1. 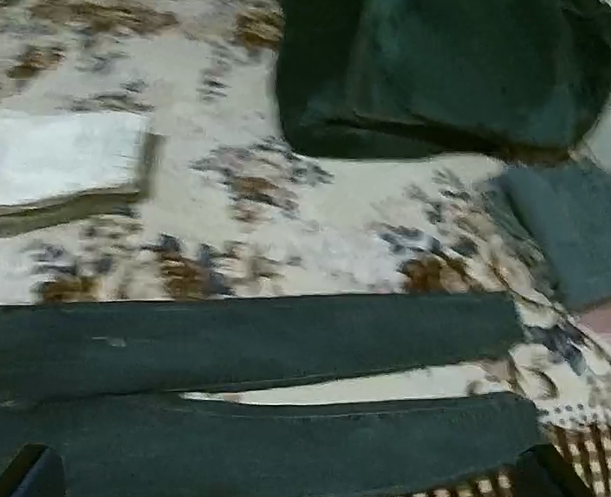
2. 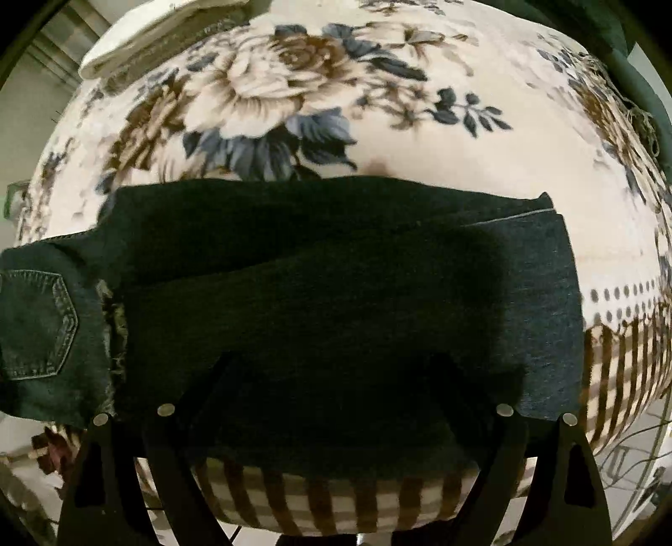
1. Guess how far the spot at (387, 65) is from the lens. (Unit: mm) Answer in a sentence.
The z-distance from the camera to the spot at (387, 65) is 160 millimetres.
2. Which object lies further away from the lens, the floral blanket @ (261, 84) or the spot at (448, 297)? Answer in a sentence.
Comparing the spot at (448, 297) and the floral blanket @ (261, 84), the more distant object is the floral blanket @ (261, 84).
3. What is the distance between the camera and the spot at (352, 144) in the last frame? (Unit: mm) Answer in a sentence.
Along the camera's viewing axis, the spot at (352, 144) in the last frame is 149 millimetres out.
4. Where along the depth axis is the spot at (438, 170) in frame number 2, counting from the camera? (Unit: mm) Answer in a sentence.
The depth of the spot at (438, 170) in frame number 2 is 140 millimetres.
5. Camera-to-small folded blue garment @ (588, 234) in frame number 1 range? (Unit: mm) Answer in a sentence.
In camera coordinates, the small folded blue garment @ (588, 234) in frame number 1 has a depth of 767 millimetres.
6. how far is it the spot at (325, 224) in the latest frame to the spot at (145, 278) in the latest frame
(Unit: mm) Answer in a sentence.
As the crow flies, the spot at (325, 224) in the latest frame to the spot at (145, 278) in the latest frame is 122 millimetres.
